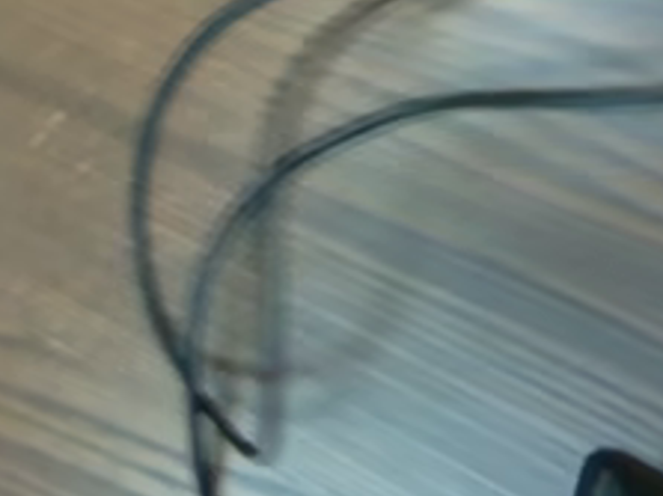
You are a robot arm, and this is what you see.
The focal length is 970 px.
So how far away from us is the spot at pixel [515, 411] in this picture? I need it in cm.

28.8 cm

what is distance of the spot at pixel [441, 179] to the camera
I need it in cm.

28.1 cm

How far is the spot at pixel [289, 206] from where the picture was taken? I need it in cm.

29.7 cm

